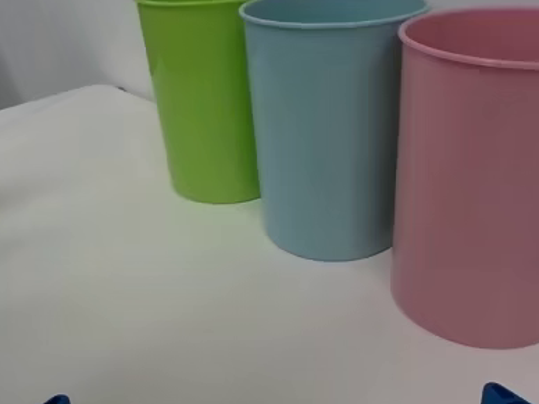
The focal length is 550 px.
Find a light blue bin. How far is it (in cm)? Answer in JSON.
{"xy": [324, 88], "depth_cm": 43.1}
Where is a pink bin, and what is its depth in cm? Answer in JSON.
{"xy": [504, 165], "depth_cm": 33.9}
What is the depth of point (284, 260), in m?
0.539
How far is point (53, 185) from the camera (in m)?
0.704
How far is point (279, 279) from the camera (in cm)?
51.3
